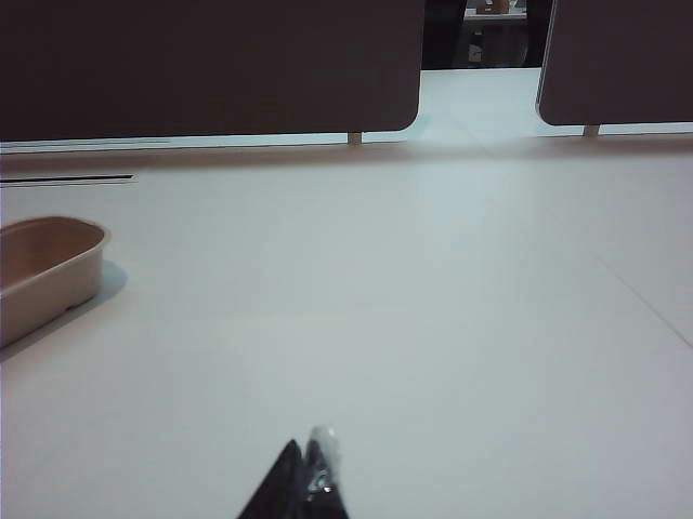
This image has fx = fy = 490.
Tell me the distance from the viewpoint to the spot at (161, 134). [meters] Approximately 0.770 m.
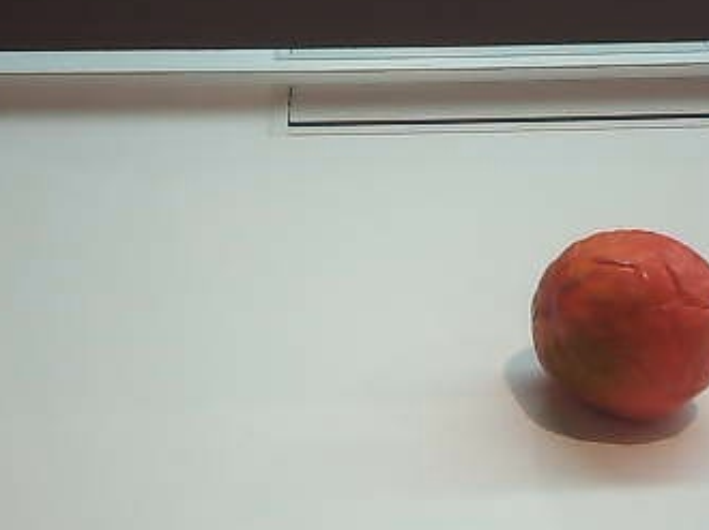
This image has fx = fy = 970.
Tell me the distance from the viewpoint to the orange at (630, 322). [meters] Approximately 0.352 m.
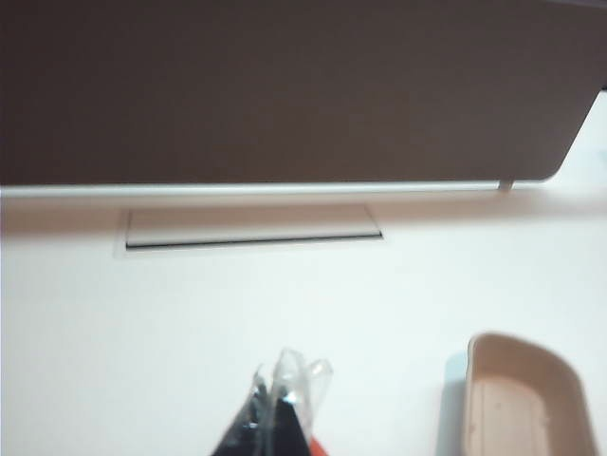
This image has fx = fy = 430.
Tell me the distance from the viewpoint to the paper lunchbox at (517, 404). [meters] Approximately 0.447 m.
